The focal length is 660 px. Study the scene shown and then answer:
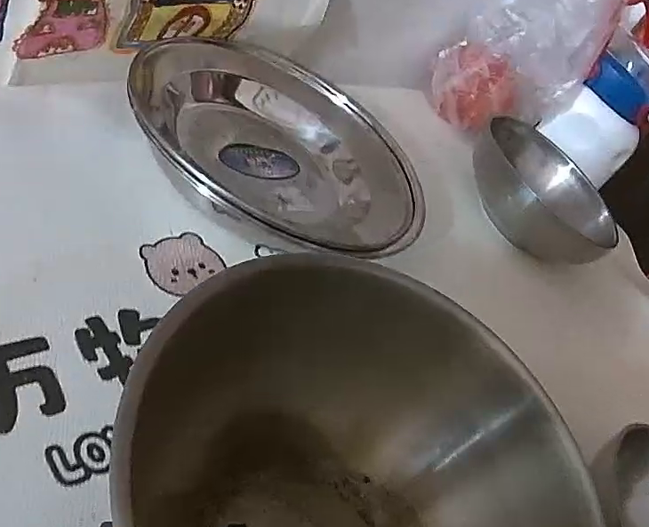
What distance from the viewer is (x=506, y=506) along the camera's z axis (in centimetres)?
21.2

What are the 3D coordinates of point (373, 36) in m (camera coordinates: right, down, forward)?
(0.043, -0.170, 0.481)

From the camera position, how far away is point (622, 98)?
0.511 metres

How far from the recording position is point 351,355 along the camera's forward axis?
0.215m

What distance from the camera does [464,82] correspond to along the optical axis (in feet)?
1.680

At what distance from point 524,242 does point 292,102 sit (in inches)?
7.34

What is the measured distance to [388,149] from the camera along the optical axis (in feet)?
1.274

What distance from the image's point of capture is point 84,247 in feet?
0.848

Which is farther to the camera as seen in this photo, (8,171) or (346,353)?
(8,171)

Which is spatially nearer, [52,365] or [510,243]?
[52,365]

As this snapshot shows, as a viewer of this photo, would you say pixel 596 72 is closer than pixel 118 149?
No

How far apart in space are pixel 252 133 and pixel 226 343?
0.650ft

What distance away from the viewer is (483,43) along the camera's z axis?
501 millimetres

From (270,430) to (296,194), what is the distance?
0.166 meters

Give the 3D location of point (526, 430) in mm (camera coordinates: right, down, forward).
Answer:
(72, 54, 218)

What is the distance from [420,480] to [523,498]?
1.48 inches

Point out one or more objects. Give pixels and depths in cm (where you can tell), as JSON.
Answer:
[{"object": "small steel bowl", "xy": [543, 188]}, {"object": "large steel bowl", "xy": [348, 428], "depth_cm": 22.0}, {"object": "white-and-blue bottle", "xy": [605, 99], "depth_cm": 51.7}]

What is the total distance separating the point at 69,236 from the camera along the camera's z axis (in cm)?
25.8
